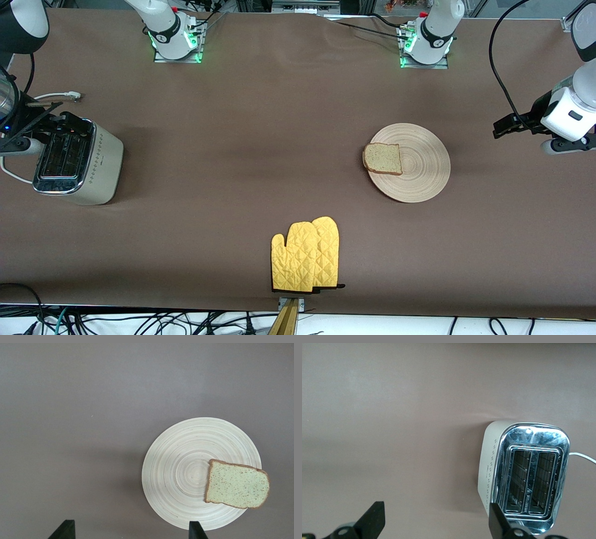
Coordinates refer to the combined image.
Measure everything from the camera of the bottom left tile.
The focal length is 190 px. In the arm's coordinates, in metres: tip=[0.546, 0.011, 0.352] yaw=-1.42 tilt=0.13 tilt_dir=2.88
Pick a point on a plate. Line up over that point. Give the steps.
Plate: pixel (183, 474)
Spot straight below the gripper: (148, 446)
Error right in the image ~ 0.093 m
Error up in the image ~ -0.075 m
Image right, in the arm's axes = (cos(yaw), sin(yaw)) = (cos(-1.42), sin(-1.42)) = (0.150, -0.989)
Image up, in the arm's axes = (-sin(yaw), cos(yaw)) = (0.989, 0.150)
Move = error right * image right + error up * image up = 0.093 * (0.150, -0.989) + (-0.075) * (0.989, 0.150) = (-0.060, -0.103) m
Target = tip + move = (0.546, 0.011) + (-0.060, -0.103) = (0.486, -0.092) m
Length of the move = sqrt((-0.060)**2 + (-0.103)**2) = 0.119 m
Already lined up (within 0.02 m)? 0.119 >= 0.02, so no
